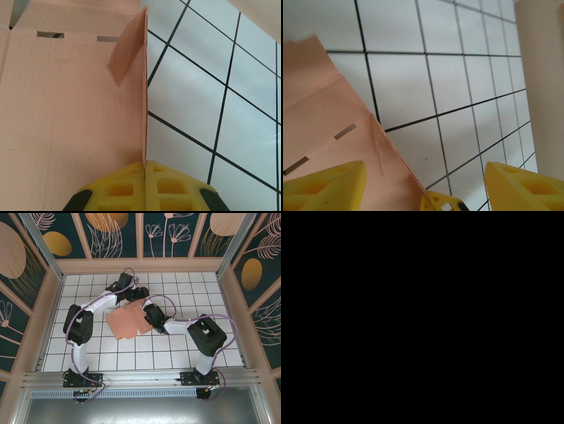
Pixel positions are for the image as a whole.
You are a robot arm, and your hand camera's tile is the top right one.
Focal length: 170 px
**how far ahead along the gripper direction is the box at <322, 127>**
6.3 centimeters

**how far is the box at <322, 127> off the gripper centerline, left or right?**
9.3 centimeters to the left

